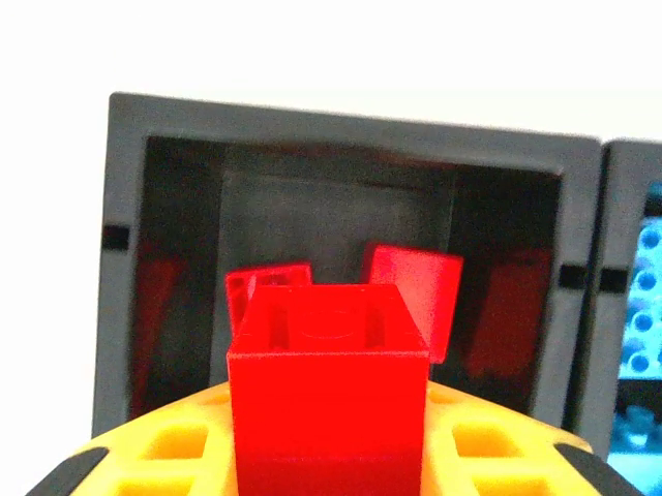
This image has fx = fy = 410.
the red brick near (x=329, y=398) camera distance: 6cm
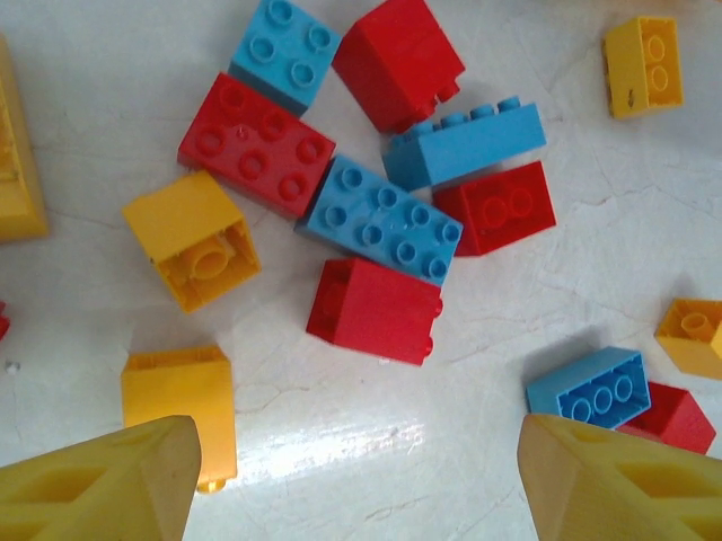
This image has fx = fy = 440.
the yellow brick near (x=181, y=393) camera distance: 13cm
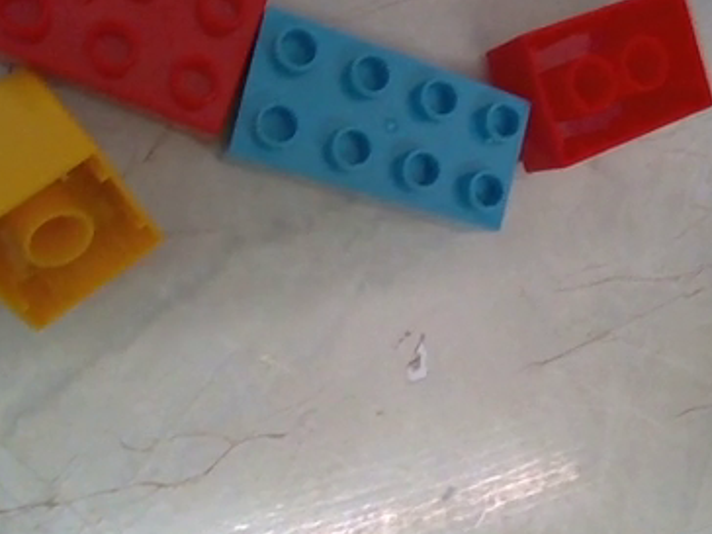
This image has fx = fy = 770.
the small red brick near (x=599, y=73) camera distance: 18cm
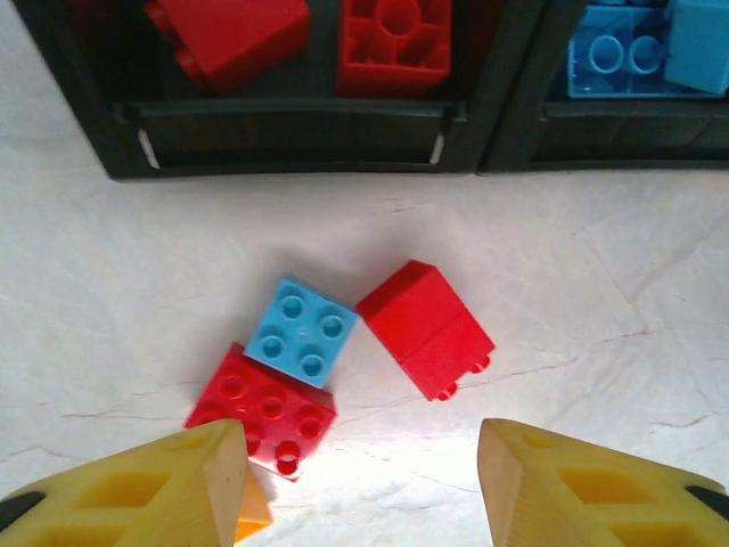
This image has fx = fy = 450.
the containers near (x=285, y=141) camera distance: 14cm
